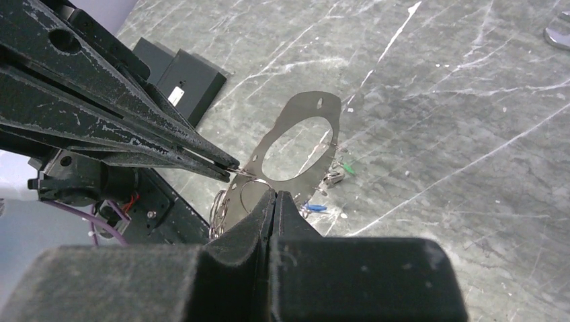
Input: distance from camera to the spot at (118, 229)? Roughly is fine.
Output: Approximately 19 inches.
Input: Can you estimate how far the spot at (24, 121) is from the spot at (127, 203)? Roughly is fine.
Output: Approximately 17 inches.
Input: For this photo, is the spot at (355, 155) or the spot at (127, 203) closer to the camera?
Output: The spot at (355, 155).
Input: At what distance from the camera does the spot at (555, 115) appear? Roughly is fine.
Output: Approximately 13 inches.
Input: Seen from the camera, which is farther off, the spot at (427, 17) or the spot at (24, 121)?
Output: The spot at (427, 17).
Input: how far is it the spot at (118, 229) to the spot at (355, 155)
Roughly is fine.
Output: Approximately 16 inches.
